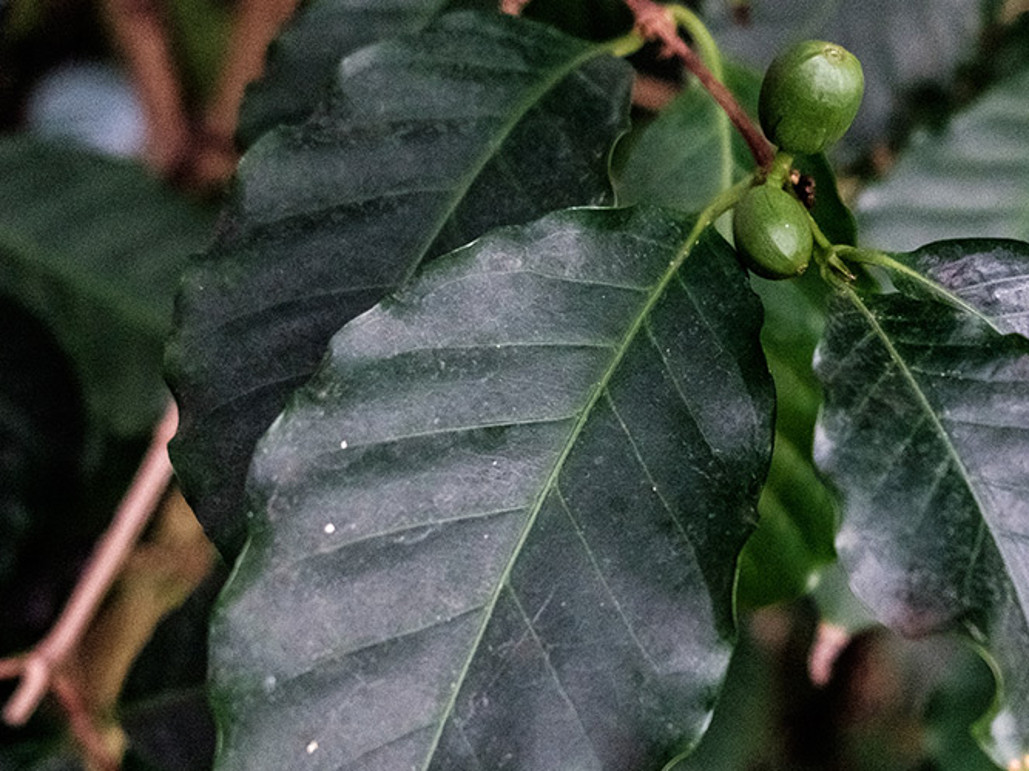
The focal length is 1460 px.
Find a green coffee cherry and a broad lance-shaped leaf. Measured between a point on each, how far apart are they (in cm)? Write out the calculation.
Green coffee cherry: pixel (810, 96), depth ~ 17.7 cm
Broad lance-shaped leaf: pixel (483, 603), depth ~ 16.7 cm
Gap in the image plane ~ 7.2 cm
Depth gap = 17.7 - 16.7 = 1.0 cm
Straight-line distance = sqrt(gap in the image plane**2 + depth gap**2) = sqrt(7.2**2 + 1.0**2) = 7.3 cm
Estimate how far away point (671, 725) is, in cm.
16.5
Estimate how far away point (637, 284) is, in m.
0.178
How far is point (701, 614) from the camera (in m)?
0.167
